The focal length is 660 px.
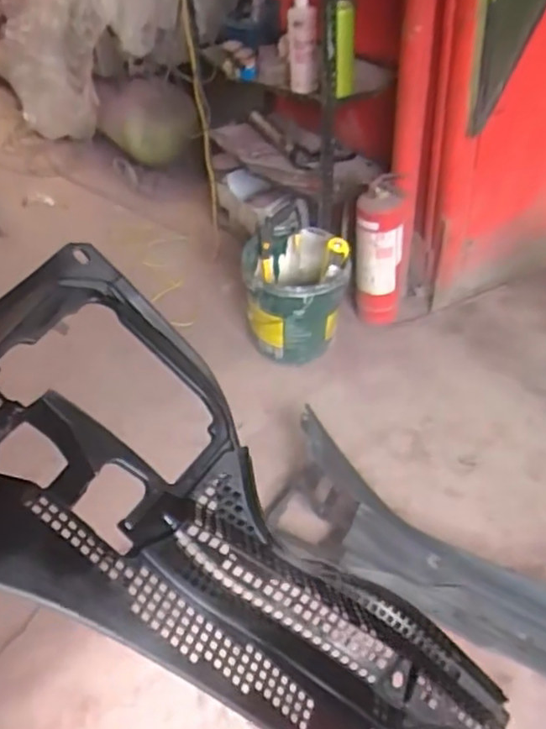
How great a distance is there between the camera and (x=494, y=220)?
2011mm

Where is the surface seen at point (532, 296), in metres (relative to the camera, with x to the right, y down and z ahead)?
(0.839, -0.222, 2.179)

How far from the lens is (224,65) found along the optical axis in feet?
6.339

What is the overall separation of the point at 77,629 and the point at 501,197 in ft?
5.311

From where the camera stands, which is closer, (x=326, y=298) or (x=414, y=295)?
(x=326, y=298)

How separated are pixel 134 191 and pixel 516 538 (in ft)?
6.532

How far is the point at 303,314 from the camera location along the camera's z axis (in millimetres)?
1755

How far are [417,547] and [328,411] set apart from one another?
47.5 centimetres

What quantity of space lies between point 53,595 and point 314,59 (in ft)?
5.398

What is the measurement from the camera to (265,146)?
212.2 cm

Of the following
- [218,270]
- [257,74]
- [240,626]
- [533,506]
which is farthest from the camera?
[218,270]

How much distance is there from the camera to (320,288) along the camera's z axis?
175.5 cm

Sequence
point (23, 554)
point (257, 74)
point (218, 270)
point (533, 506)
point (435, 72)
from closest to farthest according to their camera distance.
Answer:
1. point (23, 554)
2. point (533, 506)
3. point (435, 72)
4. point (257, 74)
5. point (218, 270)

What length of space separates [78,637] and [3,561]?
3.389 feet

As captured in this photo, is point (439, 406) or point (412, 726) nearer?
point (412, 726)

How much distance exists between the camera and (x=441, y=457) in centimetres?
168.3

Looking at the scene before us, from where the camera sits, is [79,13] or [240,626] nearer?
[240,626]

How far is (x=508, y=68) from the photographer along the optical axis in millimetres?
1767

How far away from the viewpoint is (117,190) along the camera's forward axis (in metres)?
2.808

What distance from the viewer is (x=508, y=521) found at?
60.98 inches

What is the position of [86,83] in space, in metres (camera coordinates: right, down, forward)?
(-0.739, -1.117, 2.583)

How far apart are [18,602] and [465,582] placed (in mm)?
933

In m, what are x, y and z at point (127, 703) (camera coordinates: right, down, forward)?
(-0.272, 0.631, 1.236)
